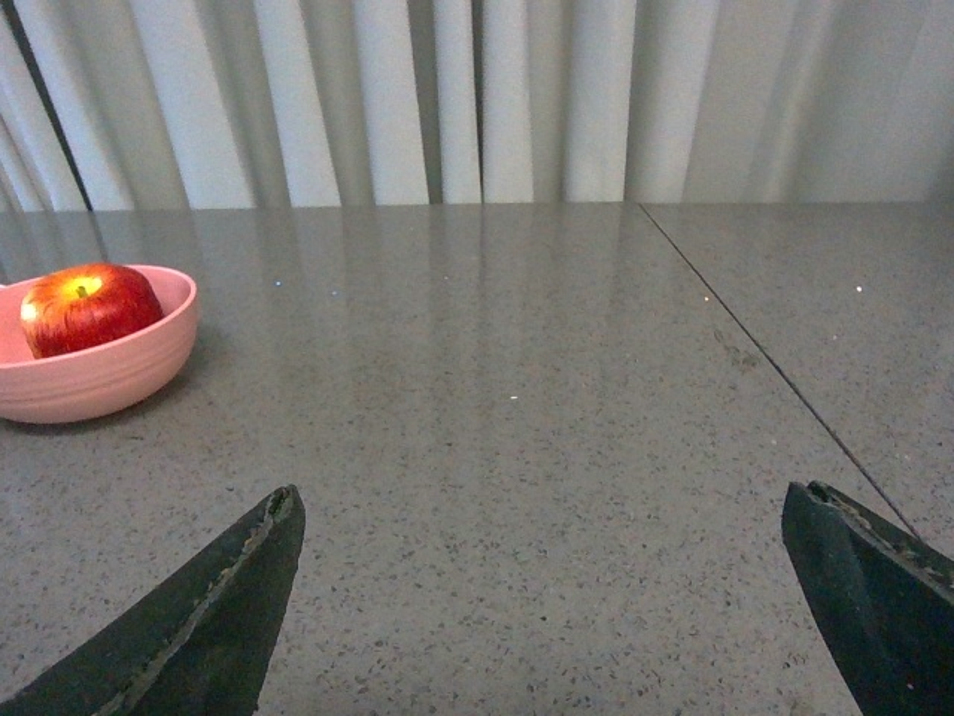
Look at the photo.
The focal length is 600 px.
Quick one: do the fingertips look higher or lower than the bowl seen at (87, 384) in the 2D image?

Lower

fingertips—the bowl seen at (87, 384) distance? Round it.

About 27 cm

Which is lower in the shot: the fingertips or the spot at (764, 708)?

The spot at (764, 708)

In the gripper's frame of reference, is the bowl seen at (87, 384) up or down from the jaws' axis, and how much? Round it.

Down by 8 cm

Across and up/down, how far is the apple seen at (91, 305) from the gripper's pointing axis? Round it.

Left by 21 cm / down by 6 cm

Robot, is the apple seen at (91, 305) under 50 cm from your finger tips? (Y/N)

Y

